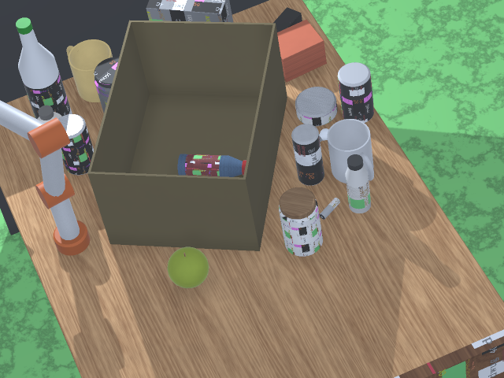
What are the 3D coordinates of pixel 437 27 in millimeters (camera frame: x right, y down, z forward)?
(509, -444, 4363)

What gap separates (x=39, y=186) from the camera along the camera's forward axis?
299.8 centimetres

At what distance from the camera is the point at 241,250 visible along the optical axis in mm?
3085

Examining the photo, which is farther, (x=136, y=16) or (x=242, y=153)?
(x=136, y=16)

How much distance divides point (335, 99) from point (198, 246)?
43.3cm

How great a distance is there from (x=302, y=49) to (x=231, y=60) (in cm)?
15.9

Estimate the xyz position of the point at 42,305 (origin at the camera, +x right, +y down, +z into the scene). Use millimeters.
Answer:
(-519, 289, 3931)

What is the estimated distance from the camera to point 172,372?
2928 millimetres

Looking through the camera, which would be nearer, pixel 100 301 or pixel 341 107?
pixel 100 301

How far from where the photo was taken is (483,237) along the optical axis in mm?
3897

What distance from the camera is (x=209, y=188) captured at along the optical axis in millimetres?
2947

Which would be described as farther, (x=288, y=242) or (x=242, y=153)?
(x=242, y=153)

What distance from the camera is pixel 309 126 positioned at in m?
3.086

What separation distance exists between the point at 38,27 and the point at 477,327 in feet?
4.296

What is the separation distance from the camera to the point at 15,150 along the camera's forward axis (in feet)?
10.906

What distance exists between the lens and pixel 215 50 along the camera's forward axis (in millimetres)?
3236

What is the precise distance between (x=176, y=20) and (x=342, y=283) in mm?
660
